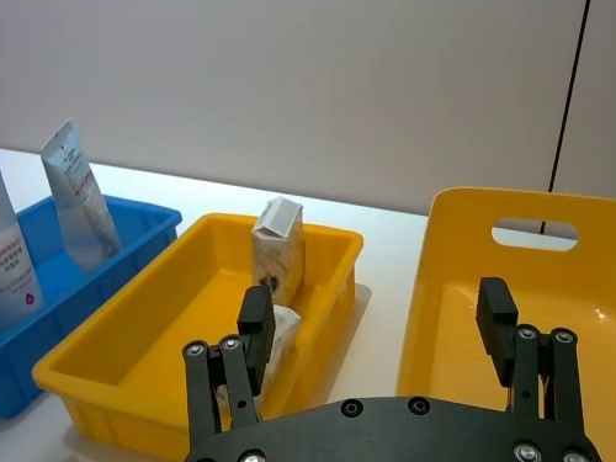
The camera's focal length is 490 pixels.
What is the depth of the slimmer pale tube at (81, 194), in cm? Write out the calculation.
Actual size ≈ 4.3 cm
Edges: (56, 205), (98, 188)
Size in pixels = sqrt((98 - 56)^2 + (205 - 188)^2) = 45 px
Depth = focal length * actual size / size in pixels = 490 * 4.3 / 45 = 46.8 cm
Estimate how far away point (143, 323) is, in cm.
42.8
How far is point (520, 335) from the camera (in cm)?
15.6
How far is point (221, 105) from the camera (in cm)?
68.6
